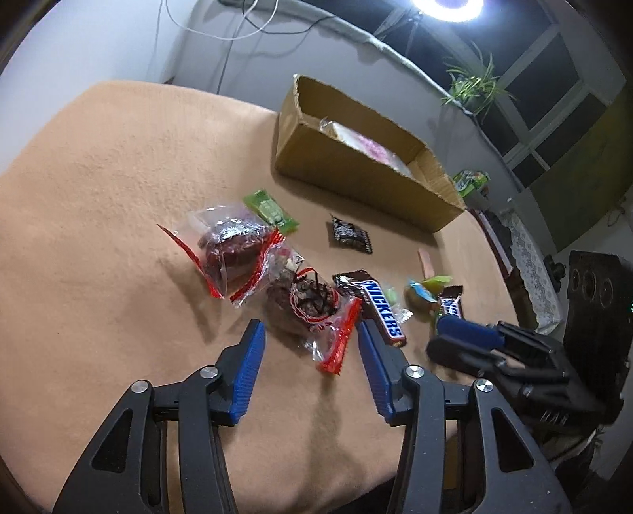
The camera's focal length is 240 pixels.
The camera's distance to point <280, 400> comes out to 125 mm.
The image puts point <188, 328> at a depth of 121 mm.
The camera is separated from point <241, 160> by 210 mm.
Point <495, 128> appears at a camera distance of 1300 mm.
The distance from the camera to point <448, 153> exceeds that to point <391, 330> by 613 mm.
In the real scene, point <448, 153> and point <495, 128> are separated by 1239 mm, point to point.
